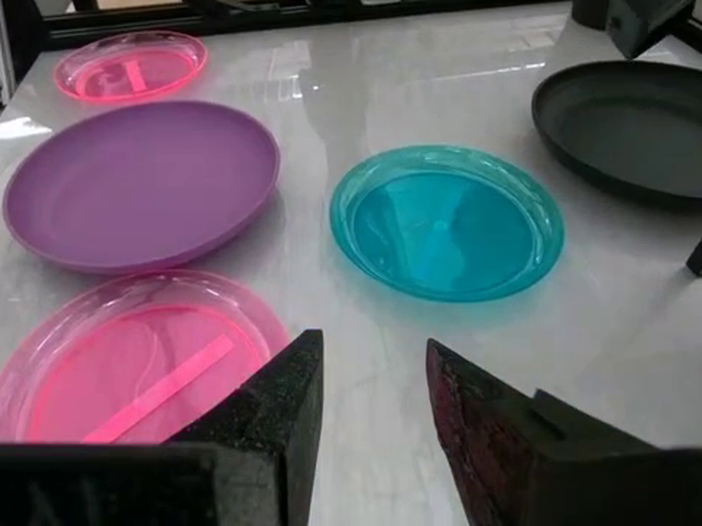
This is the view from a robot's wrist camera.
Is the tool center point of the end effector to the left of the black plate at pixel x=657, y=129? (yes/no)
yes
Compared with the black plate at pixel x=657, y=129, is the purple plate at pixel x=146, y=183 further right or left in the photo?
left
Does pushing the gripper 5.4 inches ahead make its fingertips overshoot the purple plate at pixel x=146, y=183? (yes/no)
no
